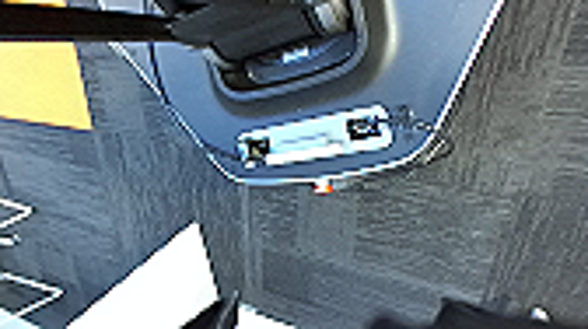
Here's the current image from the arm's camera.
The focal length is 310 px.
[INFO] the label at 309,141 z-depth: 41 cm
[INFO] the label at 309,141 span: 22 cm
